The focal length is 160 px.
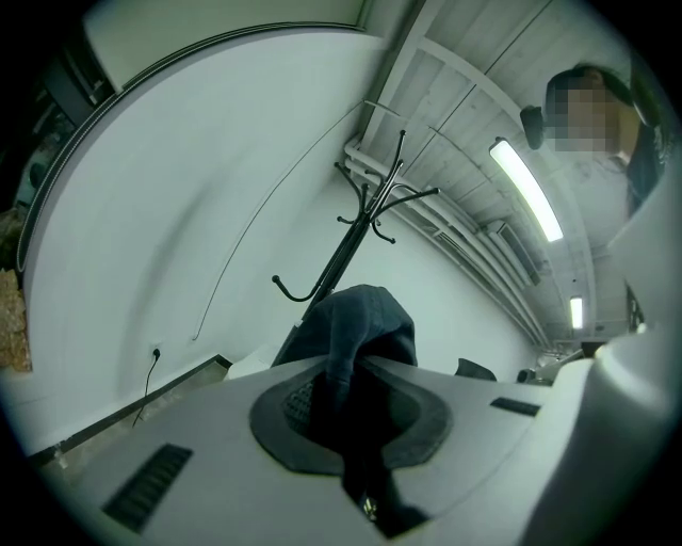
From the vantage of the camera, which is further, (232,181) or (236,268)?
(236,268)

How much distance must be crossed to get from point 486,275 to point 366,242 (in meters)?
2.152

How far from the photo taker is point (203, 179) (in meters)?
0.428

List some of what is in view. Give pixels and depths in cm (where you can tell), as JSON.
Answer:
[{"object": "blue fabric", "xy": [357, 320]}, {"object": "coat stand", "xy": [351, 241], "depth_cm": 49.5}]

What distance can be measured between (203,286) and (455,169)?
2.455m

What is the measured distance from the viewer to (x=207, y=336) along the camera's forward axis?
3.291ft

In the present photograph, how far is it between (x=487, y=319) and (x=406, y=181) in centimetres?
260.5

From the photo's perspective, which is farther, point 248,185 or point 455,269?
point 455,269

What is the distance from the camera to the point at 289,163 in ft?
2.942

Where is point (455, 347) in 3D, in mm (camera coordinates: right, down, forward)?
(1656, 1068, 1942)

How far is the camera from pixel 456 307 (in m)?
2.023

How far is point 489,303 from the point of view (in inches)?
86.87

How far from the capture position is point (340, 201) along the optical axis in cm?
186.9

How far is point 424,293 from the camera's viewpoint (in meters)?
1.932

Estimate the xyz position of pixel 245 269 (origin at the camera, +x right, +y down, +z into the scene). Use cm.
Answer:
(-76.4, -3.7, 116.9)

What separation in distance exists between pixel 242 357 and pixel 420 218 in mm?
2719

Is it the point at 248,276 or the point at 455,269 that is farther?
the point at 455,269

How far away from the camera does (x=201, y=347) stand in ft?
3.171
